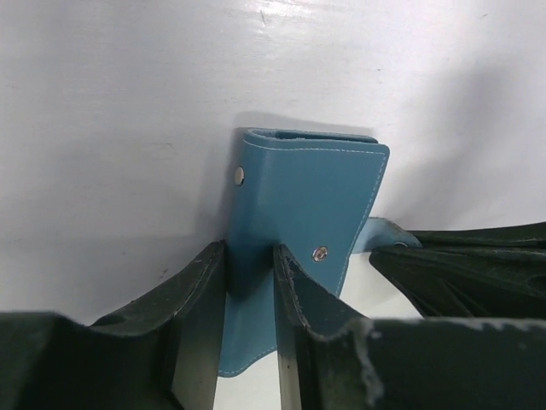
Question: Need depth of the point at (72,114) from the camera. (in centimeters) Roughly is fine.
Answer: 10 cm

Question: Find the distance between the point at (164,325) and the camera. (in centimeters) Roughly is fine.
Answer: 7 cm

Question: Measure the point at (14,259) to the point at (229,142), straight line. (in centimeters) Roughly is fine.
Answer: 8 cm

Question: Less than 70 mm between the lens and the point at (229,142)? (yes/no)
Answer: No

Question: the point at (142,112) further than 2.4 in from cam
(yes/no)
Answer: Yes

